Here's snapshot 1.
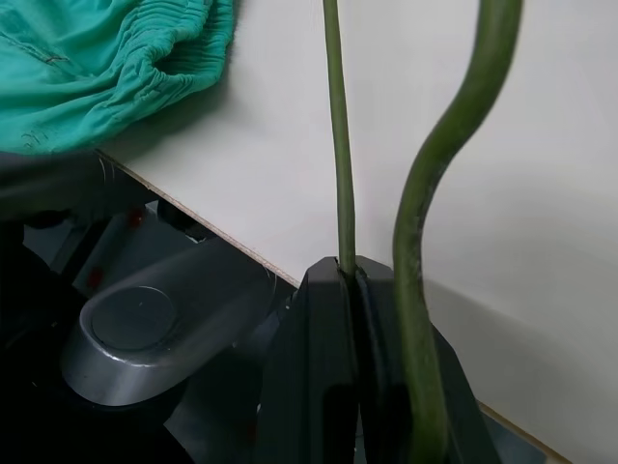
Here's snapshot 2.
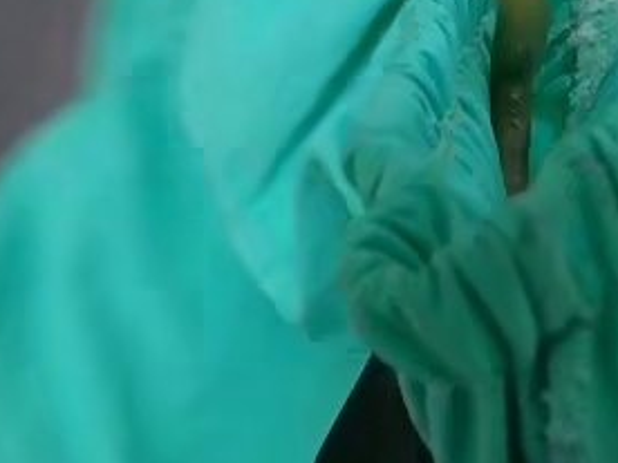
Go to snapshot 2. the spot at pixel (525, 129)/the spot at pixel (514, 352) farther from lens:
the spot at pixel (525, 129)
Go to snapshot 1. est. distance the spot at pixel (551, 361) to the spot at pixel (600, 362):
0.012m
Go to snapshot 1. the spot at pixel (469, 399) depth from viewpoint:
0.062m
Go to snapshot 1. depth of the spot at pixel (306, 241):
0.134m
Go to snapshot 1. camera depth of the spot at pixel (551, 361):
0.104m
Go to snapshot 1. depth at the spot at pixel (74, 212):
0.393m
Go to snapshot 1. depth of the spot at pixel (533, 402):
0.103m
